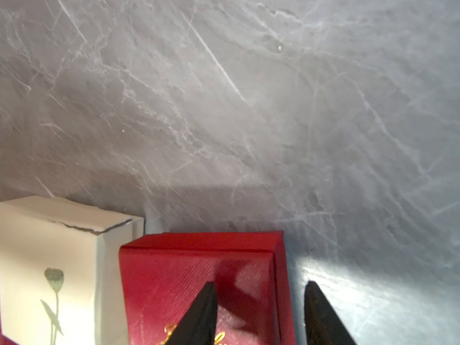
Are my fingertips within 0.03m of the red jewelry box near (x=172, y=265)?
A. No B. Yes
A

